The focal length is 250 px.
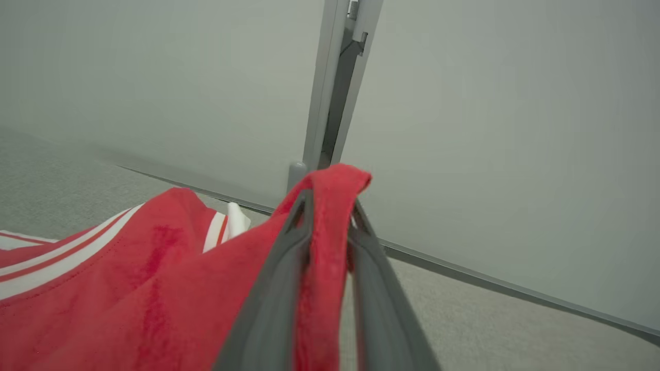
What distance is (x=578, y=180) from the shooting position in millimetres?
444

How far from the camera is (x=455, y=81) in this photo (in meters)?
0.41

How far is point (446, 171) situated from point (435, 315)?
0.38m

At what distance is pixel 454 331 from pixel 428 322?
0.02 metres

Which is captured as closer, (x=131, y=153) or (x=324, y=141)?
(x=324, y=141)

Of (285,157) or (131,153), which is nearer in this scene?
(285,157)

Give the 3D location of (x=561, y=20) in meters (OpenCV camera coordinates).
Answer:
(0.316, -0.253, 0.327)

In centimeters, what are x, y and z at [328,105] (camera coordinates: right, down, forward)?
(-0.5, -18.7, 47.7)

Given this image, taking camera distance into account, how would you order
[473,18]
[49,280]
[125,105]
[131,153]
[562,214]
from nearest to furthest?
[49,280] → [473,18] → [562,214] → [125,105] → [131,153]

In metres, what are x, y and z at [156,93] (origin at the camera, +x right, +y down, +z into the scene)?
(-0.375, -0.238, 0.533)

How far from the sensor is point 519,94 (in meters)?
0.39

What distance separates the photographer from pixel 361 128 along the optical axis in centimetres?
48.9

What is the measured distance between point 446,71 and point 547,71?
14.4cm

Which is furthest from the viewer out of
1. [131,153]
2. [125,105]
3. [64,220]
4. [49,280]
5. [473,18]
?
[131,153]

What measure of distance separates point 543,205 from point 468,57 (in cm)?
32.7

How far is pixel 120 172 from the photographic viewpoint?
0.26 metres

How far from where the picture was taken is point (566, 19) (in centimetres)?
32.5

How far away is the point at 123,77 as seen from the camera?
1.736ft

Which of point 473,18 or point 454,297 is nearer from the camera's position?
point 454,297

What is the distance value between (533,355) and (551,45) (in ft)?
1.37

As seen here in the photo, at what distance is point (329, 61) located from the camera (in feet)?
1.40

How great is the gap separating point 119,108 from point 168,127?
0.13 m

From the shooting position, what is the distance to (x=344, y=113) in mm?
484
